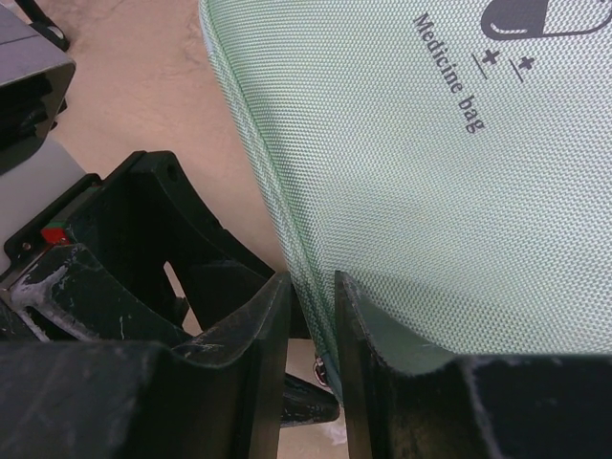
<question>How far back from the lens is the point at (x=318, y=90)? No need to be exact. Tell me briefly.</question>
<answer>The point at (x=318, y=90) has a depth from the camera of 155 millimeters.</answer>
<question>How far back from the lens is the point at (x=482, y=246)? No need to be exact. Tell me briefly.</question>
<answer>The point at (x=482, y=246) has a depth from the camera of 134 millimeters.</answer>
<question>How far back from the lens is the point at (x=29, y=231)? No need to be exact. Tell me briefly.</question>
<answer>The point at (x=29, y=231) has a depth from the camera of 115 millimeters.</answer>
